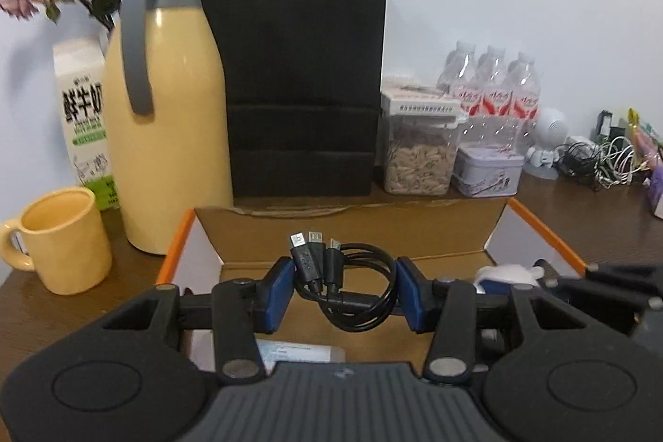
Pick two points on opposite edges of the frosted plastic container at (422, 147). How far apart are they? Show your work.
Physical span ≈ 10.0 cm
Edge pixels: (386, 154), (455, 158)
Span in pixels = √((455 − 386)² + (158 − 154)²) = 69 px
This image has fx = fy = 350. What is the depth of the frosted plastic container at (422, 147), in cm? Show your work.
Distance from the camera = focal length × physical span ÷ span in pixels = 350 × 10.0 ÷ 69 = 50.7 cm
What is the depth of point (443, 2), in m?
0.52
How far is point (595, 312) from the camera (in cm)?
13.4
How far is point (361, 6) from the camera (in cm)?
40.2
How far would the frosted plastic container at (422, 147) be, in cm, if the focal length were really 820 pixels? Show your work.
Distance from the camera = focal length × physical span ÷ span in pixels = 820 × 10.0 ÷ 69 = 118.8 cm
